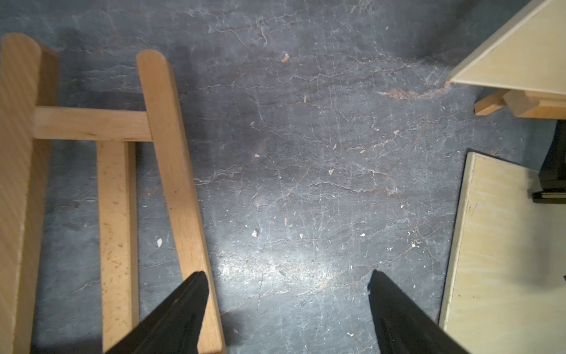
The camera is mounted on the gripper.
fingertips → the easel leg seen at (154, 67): 15 cm
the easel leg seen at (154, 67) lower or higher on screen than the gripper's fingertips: higher
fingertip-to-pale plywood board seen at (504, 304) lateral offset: right by 29 cm
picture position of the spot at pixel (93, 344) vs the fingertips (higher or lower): lower
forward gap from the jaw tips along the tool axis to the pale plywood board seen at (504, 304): 10 cm
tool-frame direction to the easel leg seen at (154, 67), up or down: up
